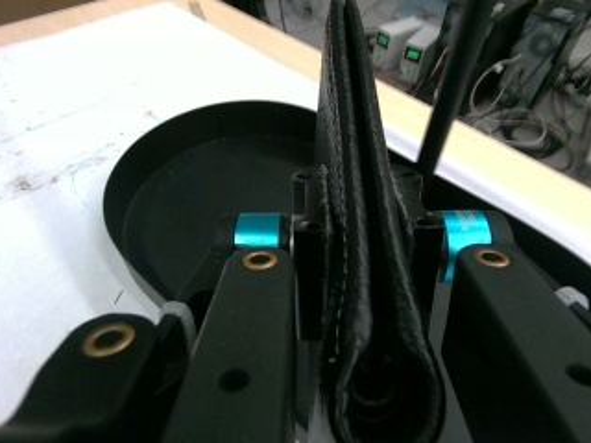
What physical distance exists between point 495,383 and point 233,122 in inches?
10.04

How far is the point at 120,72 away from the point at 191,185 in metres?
0.16

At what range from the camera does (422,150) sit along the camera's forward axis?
0.688 ft

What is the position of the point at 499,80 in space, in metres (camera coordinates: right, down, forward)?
(0.735, -0.508, 1.393)

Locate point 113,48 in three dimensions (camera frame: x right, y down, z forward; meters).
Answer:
(-0.168, -0.160, 0.381)

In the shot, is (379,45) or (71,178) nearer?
(71,178)

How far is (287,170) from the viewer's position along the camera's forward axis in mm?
272

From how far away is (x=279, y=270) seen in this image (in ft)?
0.24

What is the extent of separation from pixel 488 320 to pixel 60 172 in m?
0.28

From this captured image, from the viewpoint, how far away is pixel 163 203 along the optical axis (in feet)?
0.82

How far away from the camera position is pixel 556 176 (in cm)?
29.4

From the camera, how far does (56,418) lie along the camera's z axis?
0.05m

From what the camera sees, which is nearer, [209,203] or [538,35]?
[209,203]

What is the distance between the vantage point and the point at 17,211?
24.8 centimetres

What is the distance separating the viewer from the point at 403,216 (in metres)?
0.08

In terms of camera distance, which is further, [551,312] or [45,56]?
[45,56]

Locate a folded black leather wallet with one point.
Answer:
(364, 229)

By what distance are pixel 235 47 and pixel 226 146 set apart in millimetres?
156
